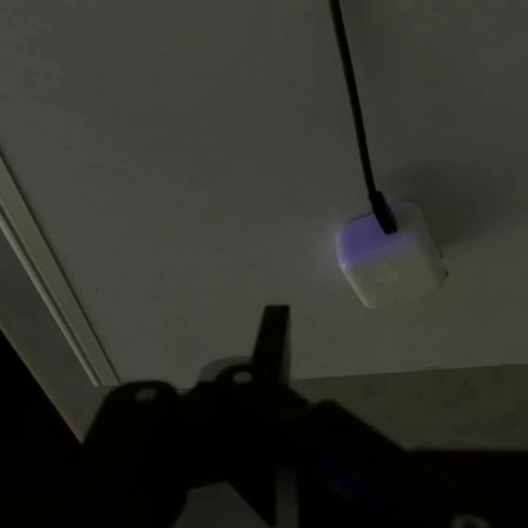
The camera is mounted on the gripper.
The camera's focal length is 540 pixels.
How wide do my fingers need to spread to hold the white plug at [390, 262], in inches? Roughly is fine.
~2 inches
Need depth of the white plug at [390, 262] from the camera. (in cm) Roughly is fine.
~26 centimetres
